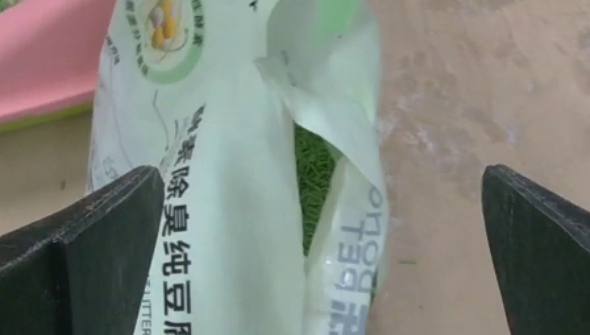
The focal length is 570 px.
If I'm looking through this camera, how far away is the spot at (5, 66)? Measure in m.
0.306 metres or so.
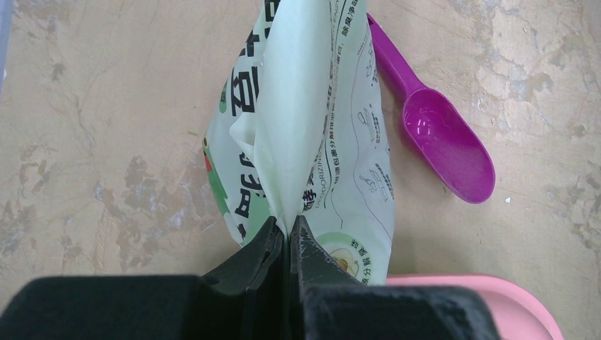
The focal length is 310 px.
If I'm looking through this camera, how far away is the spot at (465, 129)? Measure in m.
0.296 metres or so.
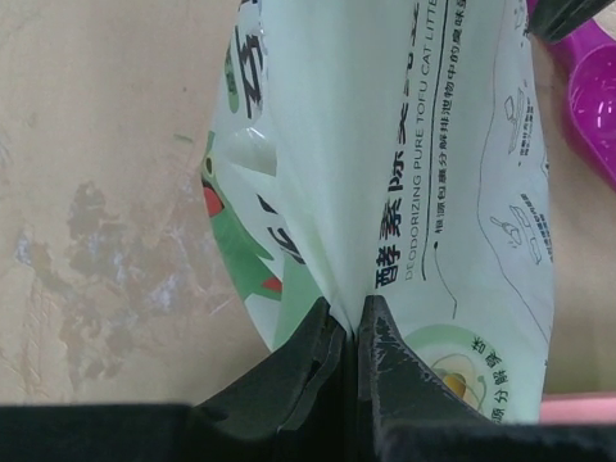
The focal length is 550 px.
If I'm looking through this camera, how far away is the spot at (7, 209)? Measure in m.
0.392 metres or so.
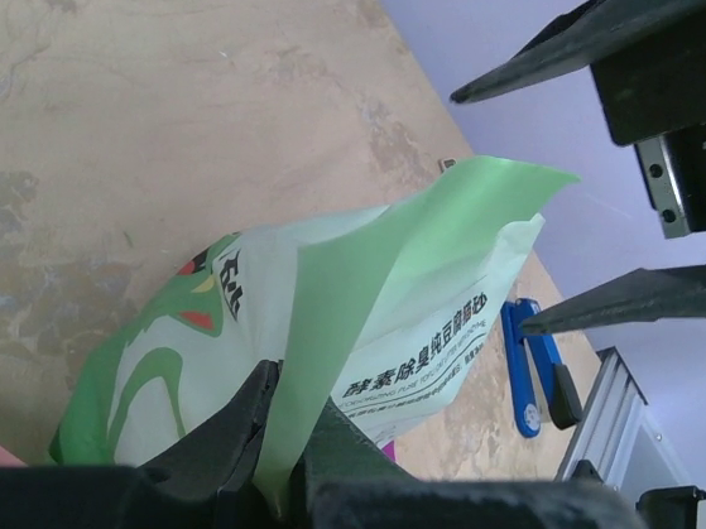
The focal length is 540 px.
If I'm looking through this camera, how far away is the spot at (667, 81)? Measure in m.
0.212 metres or so.
